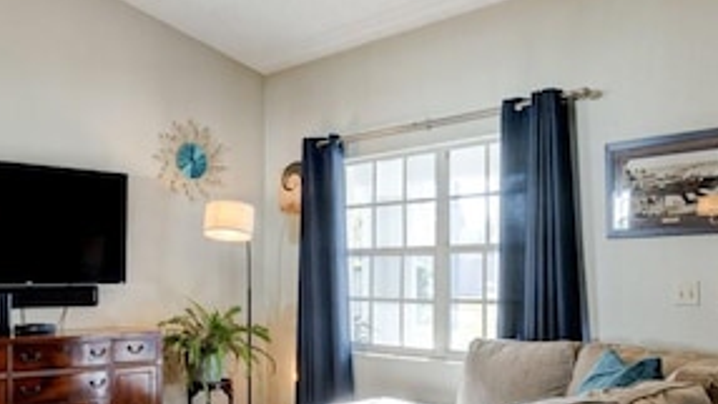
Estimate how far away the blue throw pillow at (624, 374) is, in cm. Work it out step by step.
Edges: (576, 388), (662, 370)
Real size ≈ 31.1 cm
Size in pixels = √((662 - 576)² + (388 - 370)²) = 88 px
Focal length ≈ 740 px
Depth = focal length · real size / size in pixels = 740 · 31.1 / 88 = 261.5 cm
